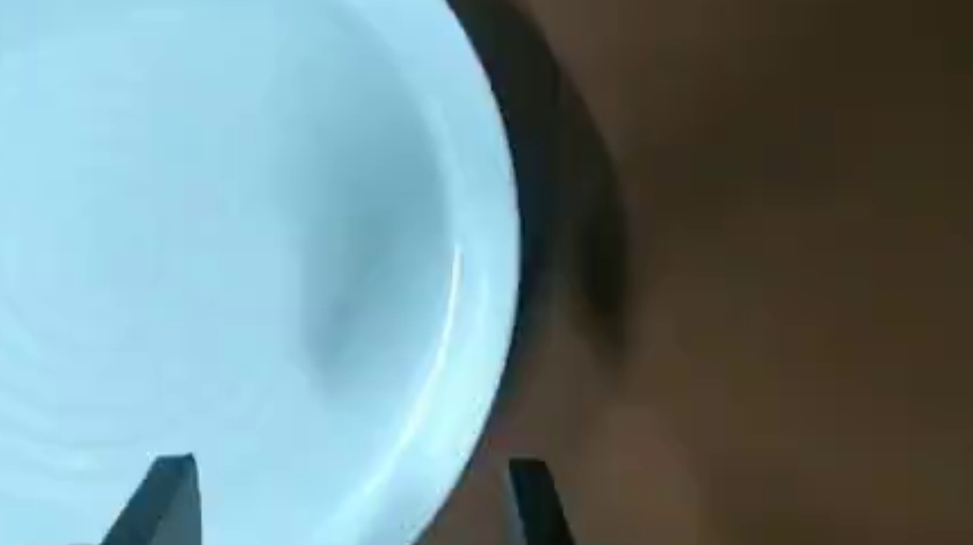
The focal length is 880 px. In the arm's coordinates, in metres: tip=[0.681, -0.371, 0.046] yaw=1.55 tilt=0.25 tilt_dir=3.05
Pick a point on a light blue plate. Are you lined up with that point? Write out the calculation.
Light blue plate: pixel (84, 229)
Going straight down, the gripper lands at: (361, 459)
Gap right in the image: about -0.061 m
Gap up in the image: about 0.050 m
Image right, in the arm's axes = (cos(yaw), sin(yaw)) = (cos(1.55), sin(1.55)) = (0.021, 1.000)
Image up, in the arm's axes = (-sin(yaw), cos(yaw)) = (-1.000, 0.021)
Move = gap right * image right + gap up * image up = -0.061 * (0.021, 1.000) + 0.050 * (-1.000, 0.021) = (-0.051, -0.060) m
Target = tip + move = (0.681, -0.371) + (-0.051, -0.060) = (0.630, -0.431) m
Distance to move = sqrt((-0.051)^2 + (-0.060)^2) = 0.079 m
Lined up (within 0.02 m)? 0.079 >= 0.02, so no
